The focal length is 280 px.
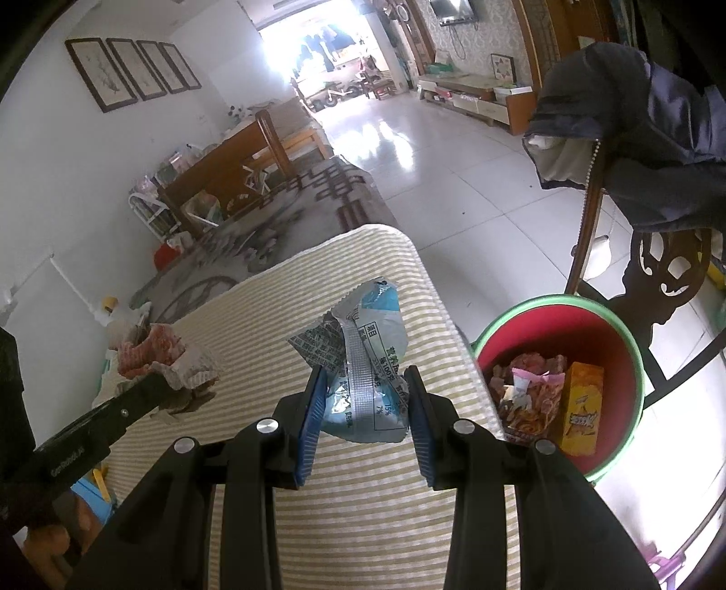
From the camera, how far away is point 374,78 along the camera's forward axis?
357.9cm

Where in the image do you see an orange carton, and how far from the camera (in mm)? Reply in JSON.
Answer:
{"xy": [581, 409], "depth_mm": 261}

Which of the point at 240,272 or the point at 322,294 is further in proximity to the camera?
the point at 240,272

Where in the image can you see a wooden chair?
(654, 281)

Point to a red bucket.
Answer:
(626,345)

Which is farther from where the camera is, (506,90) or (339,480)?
(506,90)

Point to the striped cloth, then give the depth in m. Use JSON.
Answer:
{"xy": [372, 522], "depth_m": 0.179}

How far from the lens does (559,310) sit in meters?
0.305

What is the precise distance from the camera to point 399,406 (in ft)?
0.340

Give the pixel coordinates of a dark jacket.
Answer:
(658, 149)

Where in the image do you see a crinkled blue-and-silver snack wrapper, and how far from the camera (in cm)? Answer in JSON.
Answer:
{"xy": [363, 359], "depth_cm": 10.5}

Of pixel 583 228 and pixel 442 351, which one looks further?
pixel 583 228

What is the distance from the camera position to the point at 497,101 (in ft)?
5.554

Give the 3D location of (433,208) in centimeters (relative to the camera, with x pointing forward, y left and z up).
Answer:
(153.1, -40.5, 56.3)

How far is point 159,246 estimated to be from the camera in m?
1.002

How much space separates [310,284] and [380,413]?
11.50 inches

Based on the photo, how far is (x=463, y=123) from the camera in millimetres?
2146

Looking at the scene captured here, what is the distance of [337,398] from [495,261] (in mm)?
1241

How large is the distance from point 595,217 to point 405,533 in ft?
1.780

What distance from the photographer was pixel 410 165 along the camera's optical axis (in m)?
1.946

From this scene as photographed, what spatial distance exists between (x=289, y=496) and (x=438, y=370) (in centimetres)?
18.8

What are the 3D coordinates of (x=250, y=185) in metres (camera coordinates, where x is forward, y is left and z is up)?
(0.706, 0.327, 0.346)

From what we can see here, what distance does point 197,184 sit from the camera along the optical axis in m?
0.653
